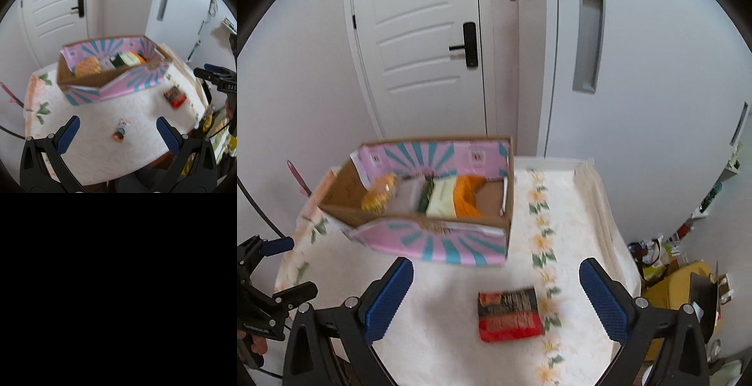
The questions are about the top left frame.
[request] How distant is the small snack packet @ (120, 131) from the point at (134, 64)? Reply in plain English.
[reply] roughly 0.156 metres
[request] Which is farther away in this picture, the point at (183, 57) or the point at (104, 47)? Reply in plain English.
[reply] The point at (183, 57) is the more distant one.
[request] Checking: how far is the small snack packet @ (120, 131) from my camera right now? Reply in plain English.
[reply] Around 0.201 metres.
